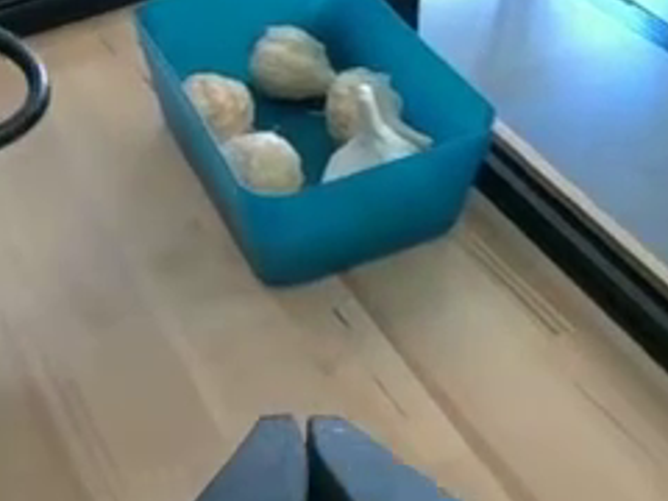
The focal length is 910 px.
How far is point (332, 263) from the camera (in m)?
0.43
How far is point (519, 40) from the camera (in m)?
2.08
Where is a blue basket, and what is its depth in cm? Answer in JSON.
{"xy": [335, 226], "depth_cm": 40.9}
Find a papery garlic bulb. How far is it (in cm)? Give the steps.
Position in the image: (290, 65)
Endpoints: (251, 62), (329, 62)
Size in the image = 329 − 251 = 78 px
Actual size ≈ 4.4 cm
Depth = focal length × actual size ÷ size in the image = 910 × 4.4 ÷ 78 = 51.3 cm
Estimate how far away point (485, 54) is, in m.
2.06
